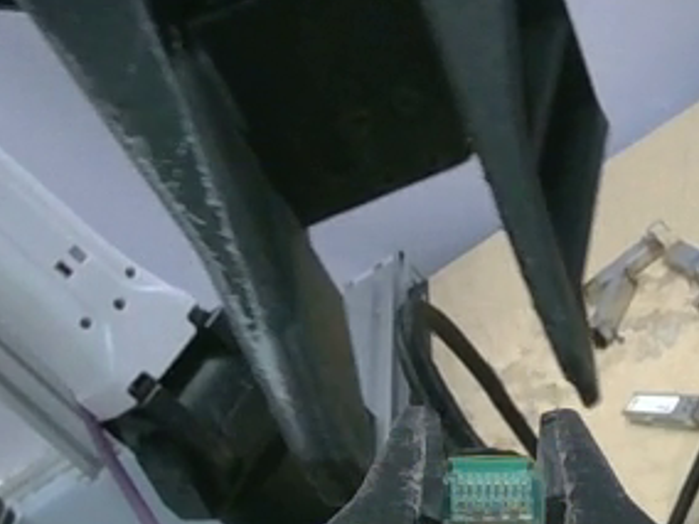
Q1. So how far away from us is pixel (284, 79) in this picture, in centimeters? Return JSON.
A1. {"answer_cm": 20.8}

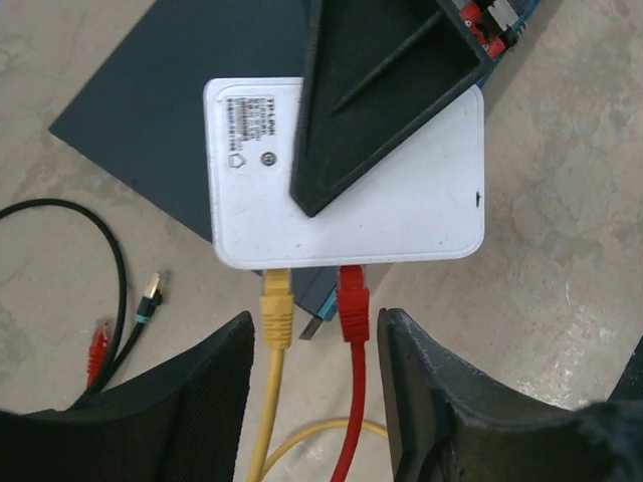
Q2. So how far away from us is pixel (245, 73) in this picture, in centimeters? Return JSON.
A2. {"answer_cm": 36.6}

